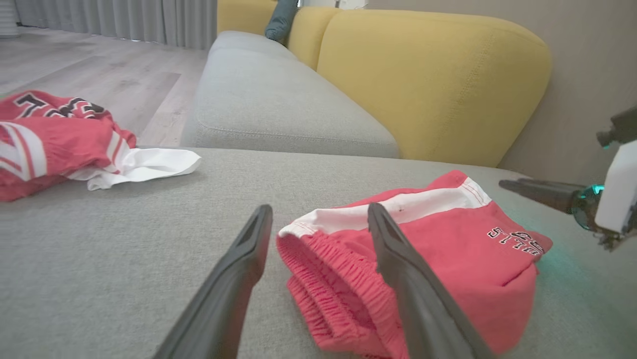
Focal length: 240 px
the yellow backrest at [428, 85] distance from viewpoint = 65 centimetres
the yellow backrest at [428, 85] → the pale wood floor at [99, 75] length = 208 centimetres
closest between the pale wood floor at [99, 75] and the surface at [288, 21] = the pale wood floor at [99, 75]
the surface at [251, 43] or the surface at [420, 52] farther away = the surface at [251, 43]
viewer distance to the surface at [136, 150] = 27 centimetres
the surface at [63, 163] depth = 22 centimetres
